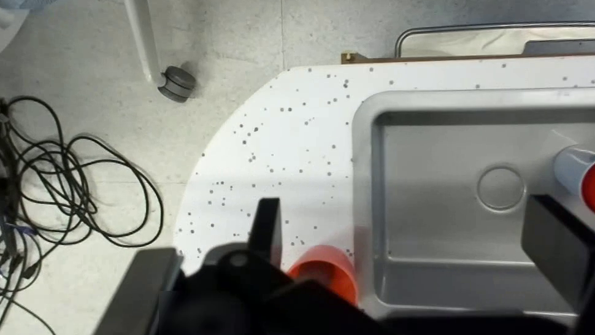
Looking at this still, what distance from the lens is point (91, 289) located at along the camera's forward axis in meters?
1.162

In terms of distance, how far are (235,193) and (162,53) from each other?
0.696m

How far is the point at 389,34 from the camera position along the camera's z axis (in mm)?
862

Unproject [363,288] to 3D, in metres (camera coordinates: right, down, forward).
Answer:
(0.054, 0.098, 0.366)

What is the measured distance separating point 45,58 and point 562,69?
3.499ft

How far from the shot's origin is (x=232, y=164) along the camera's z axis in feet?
1.225

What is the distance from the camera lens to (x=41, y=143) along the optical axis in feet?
3.584

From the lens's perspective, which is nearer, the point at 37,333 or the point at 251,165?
the point at 251,165

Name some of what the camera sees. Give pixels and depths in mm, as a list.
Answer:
- light grey cup (574, 166): 339 mm

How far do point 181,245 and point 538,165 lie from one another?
1.050ft

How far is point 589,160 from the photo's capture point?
0.327 m

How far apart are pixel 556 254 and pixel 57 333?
1.353m

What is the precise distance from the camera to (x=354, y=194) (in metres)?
0.353

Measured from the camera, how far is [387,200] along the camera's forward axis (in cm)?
41.5

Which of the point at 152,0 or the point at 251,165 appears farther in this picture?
the point at 152,0

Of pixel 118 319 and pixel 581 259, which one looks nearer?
pixel 118 319

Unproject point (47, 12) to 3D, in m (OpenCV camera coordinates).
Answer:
(-0.544, -0.340, 1.022)

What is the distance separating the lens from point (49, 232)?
45.09 inches
